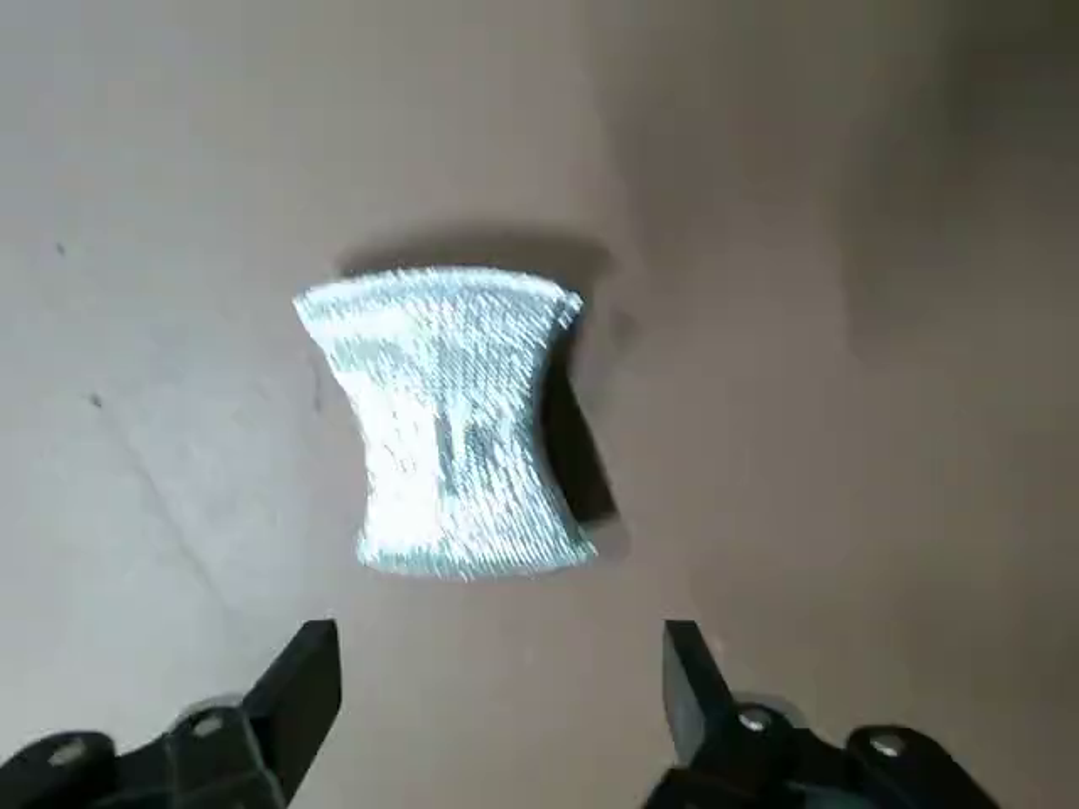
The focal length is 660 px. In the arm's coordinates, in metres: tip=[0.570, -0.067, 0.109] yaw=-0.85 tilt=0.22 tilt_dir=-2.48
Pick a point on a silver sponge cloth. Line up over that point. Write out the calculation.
Silver sponge cloth: pixel (449, 422)
Going straight down, the gripper lands at: (521, 476)
Gap right in the picture ≈ -0.025 m
Gap up in the picture ≈ 0.021 m
Picture right, in the arm's axes = (cos(yaw), sin(yaw)) = (cos(-0.85), sin(-0.85)) = (0.660, -0.751)
Picture up, in the arm's axes = (-sin(yaw), cos(yaw)) = (0.751, 0.660)
Move = gap right × picture right + gap up × picture up = -0.025 × (0.660, -0.751) + 0.021 × (0.751, 0.660) = (-0.001, 0.033) m
Target = tip + move = (0.570, -0.067) + (-0.001, 0.033) = (0.569, -0.034) m
Length of the move = √((-0.001)² + 0.033²) = 0.033 m
Lined up before the move (within 0.02 m)? 0.033 ≥ 0.02, so no
